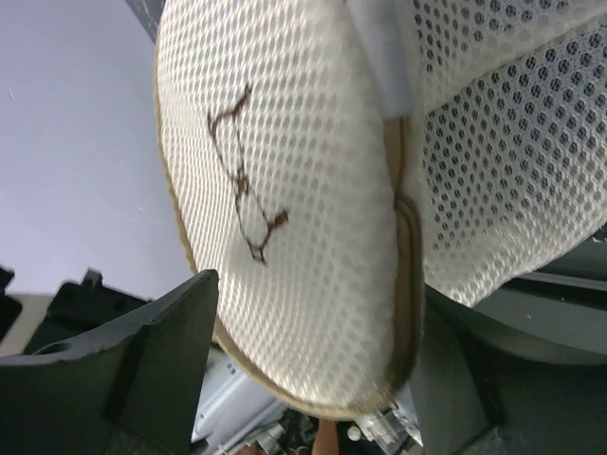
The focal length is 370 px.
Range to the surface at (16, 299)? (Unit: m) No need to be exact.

Somewhere near 0.24m.

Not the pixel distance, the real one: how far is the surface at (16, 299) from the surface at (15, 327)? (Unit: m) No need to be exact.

It comes to 0.02m.

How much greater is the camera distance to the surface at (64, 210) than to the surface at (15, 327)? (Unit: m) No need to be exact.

Just about 0.48m.

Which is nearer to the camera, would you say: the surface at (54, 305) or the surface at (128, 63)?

Going with the surface at (54, 305).

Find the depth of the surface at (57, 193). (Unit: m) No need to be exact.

Somewhere near 0.71m.

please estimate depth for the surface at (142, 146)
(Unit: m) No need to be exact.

Estimated at 0.75m.

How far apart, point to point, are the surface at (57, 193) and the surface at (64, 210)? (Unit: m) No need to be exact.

About 0.04m apart.

